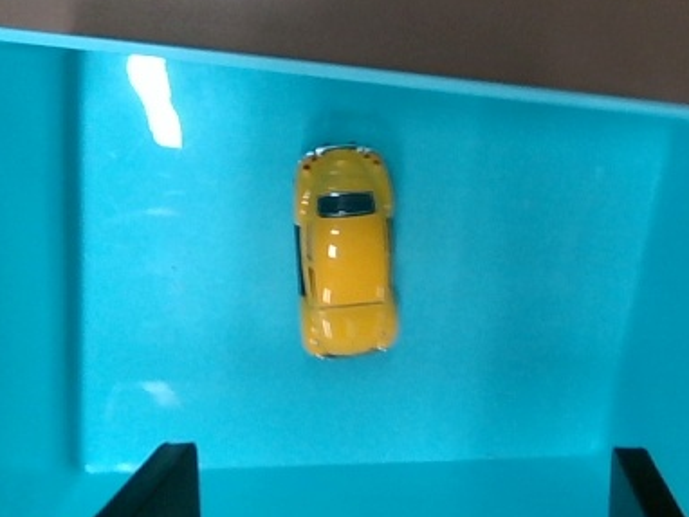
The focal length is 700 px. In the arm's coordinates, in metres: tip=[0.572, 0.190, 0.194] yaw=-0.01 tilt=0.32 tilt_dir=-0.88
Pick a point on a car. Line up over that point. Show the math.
Car: pixel (347, 253)
Where the gripper would land: (351, 225)
Error right in the picture ≈ -0.003 m
Error up in the picture ≈ -0.013 m
Picture right, in the arm's axes = (cos(yaw), sin(yaw)) = (cos(-0.01), sin(-0.01)) = (1.000, -0.010)
Picture up, in the arm's axes = (-sin(yaw), cos(yaw)) = (0.010, 1.000)
Move = error right · picture right + error up · picture up = -0.003 · (1.000, -0.010) + (-0.013) · (0.010, 1.000) = (-0.003, -0.013) m
Goal = tip + move = (0.572, 0.190) + (-0.003, -0.013) = (0.569, 0.177) m
Length of the move = √((-0.003)² + (-0.013)²) = 0.013 m
Lined up already (within 0.02 m)? 0.013 < 0.02, so yes
